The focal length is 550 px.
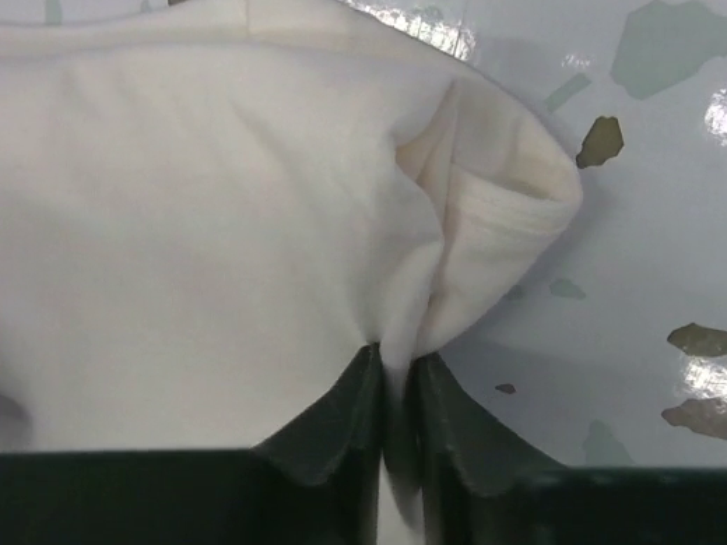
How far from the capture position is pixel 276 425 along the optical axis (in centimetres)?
16.5

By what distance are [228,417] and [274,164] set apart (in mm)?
80

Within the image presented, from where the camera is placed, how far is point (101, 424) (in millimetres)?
189

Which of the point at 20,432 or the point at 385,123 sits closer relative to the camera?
the point at 385,123

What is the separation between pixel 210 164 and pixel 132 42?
0.132 feet

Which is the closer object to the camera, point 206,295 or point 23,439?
point 206,295

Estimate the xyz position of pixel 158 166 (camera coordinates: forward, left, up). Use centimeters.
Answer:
(15.4, 5.5, 2.9)

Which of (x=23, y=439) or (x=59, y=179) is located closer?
(x=59, y=179)

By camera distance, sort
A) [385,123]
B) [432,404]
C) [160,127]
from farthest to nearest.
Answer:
[160,127] > [385,123] > [432,404]

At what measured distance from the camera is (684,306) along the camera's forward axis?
0.122m

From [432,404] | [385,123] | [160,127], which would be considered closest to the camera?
[432,404]

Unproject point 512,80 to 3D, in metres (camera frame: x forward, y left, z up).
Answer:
(0.125, -0.034, 0.044)

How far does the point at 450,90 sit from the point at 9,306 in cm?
15.9

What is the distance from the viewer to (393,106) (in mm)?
122

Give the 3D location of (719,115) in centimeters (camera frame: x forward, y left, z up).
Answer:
(11.0, -7.4, 3.3)

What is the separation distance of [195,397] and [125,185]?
0.066 m

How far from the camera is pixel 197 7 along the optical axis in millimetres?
148

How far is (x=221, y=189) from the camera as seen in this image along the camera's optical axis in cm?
15.0

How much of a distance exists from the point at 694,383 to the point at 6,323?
0.208 m

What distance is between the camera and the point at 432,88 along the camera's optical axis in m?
0.121

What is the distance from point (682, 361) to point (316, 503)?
0.114 metres

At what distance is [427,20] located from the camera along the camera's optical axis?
12.9 cm

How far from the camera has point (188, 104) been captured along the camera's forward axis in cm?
14.5
